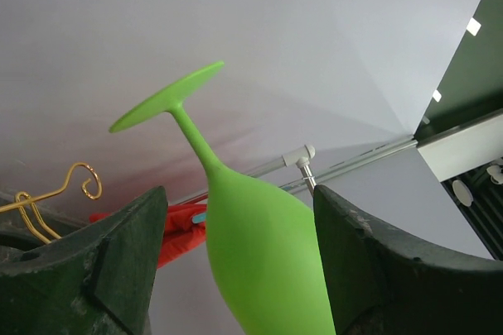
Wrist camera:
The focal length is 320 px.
> do i go right to grab the red cloth at (x=183, y=236)? (Y/N)
N.
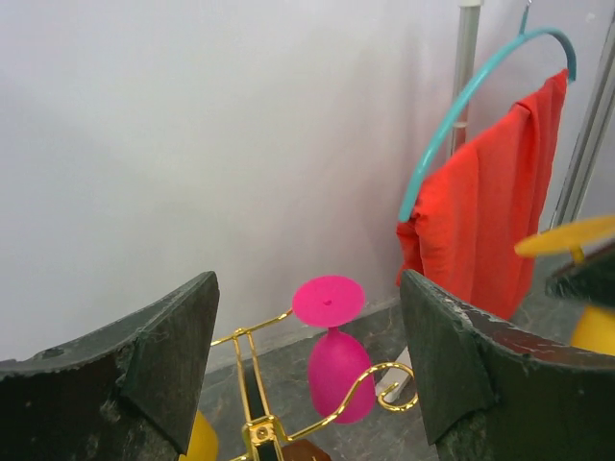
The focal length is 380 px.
> do i go right to grab the red cloth at (x=481, y=202)? (Y/N)
Y.
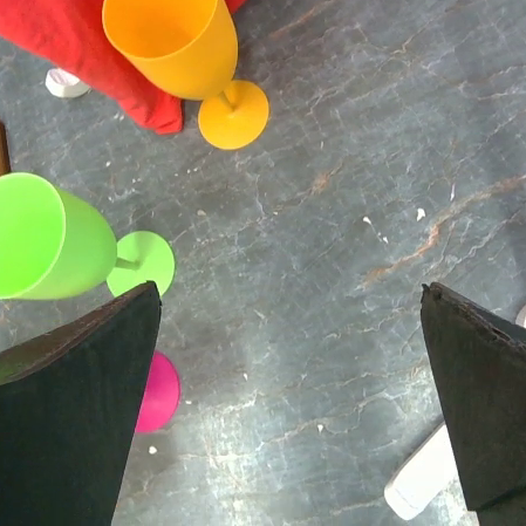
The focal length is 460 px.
> do i go right to grab the round pink disc at (x=159, y=403)? (Y/N)
N.
